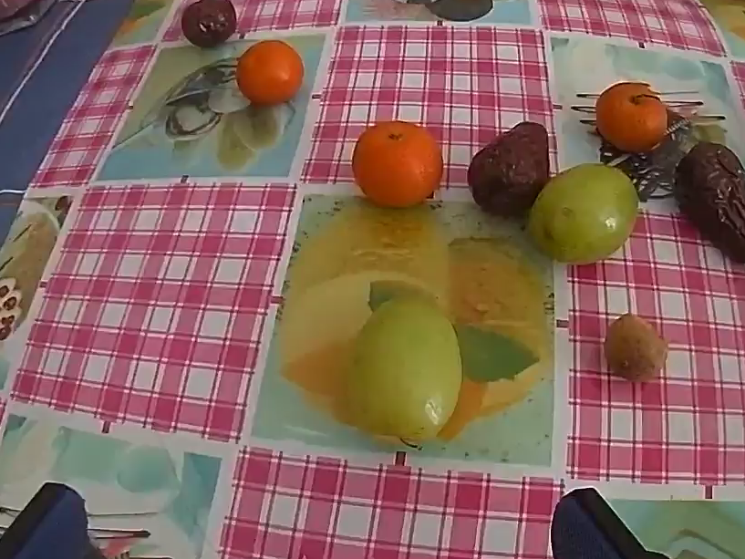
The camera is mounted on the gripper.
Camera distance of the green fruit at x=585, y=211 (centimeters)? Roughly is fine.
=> Approx. 19 cm
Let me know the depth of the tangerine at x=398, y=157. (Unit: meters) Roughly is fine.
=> Approx. 0.22 m
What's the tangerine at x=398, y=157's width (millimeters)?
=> Approx. 38 mm
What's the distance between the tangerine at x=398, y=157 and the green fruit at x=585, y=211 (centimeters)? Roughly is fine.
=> Approx. 8 cm
